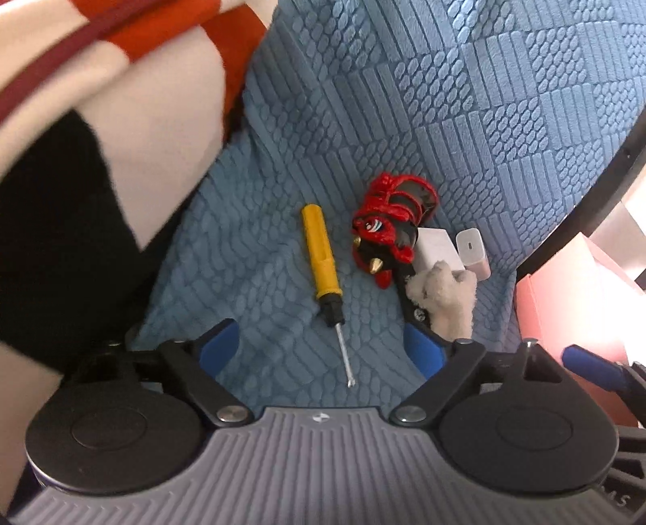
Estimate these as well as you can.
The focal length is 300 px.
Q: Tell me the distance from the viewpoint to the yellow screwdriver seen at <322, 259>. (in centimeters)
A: 25.1
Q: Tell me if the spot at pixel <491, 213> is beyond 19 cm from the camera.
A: Yes.
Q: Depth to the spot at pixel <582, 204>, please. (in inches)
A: 10.5
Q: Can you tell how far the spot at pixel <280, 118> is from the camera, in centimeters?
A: 24.2
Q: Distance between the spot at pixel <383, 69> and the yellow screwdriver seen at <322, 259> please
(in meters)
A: 0.166
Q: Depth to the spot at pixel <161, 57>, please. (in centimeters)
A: 12.3
